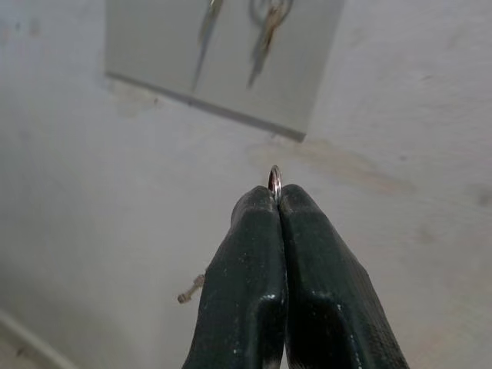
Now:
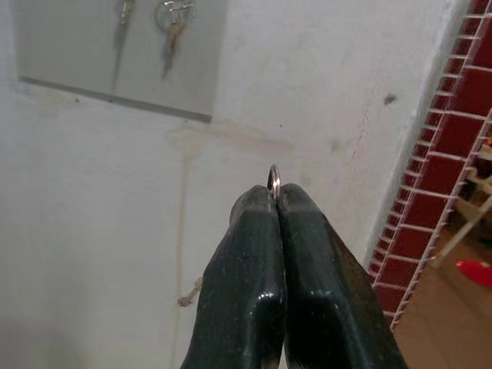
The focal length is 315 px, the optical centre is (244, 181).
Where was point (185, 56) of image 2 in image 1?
[282, 54]
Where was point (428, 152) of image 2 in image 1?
out of view
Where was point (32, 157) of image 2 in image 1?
[110, 156]
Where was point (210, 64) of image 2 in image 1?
[313, 66]
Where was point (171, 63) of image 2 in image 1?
[263, 62]
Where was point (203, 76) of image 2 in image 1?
[302, 81]
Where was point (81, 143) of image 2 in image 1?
[155, 147]
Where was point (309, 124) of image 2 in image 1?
[447, 160]
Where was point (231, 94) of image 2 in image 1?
[337, 107]
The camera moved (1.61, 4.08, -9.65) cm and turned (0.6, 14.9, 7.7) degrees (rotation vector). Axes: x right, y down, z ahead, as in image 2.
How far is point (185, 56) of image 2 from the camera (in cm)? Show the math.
In image 1: (282, 54)
Lens distortion: small
Corrected for the turn = (282, 54) rotated by (-0.6, -14.9, -7.7) degrees = (183, 58)
Parallax in x = 183 − 185 = -2 px, too small to triangulate
Estimated depth ≈ 41.3 cm
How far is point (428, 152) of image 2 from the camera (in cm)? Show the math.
In image 1: out of view, so can't triangulate
Estimated depth ≈ 38.1 cm
